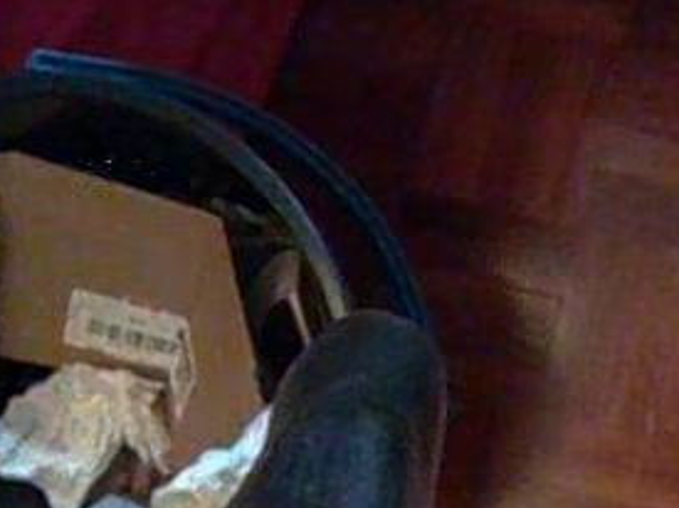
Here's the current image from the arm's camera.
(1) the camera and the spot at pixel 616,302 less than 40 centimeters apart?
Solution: No.
